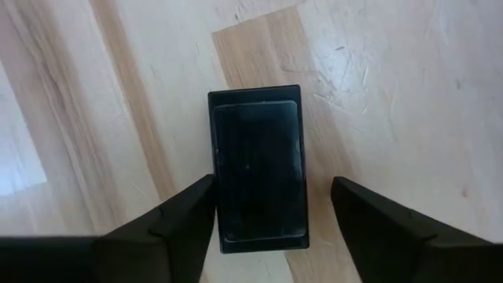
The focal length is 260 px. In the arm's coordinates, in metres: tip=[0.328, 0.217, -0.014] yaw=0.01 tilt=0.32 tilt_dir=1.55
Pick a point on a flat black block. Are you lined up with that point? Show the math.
Flat black block: at (259, 166)
Spot straight below the gripper: (277, 186)
Offset right in the image ≈ -0.008 m
Offset up in the image ≈ 0.012 m
Image right, in the arm's axes = (cos(yaw), sin(yaw)) = (cos(0.01), sin(0.01)) = (1.000, 0.010)
Image up, in the arm's axes = (-sin(yaw), cos(yaw)) = (-0.010, 1.000)
Move = offset right * image right + offset up * image up = -0.008 * (1.000, 0.010) + 0.012 * (-0.010, 1.000) = (-0.008, 0.012) m
New position = tip + move = (0.328, 0.217) + (-0.008, 0.012) = (0.320, 0.229) m
Distance to move = sqrt((-0.008)^2 + 0.012^2) = 0.014 m
Lined up (within 0.02 m)? 0.014 < 0.02, so yes
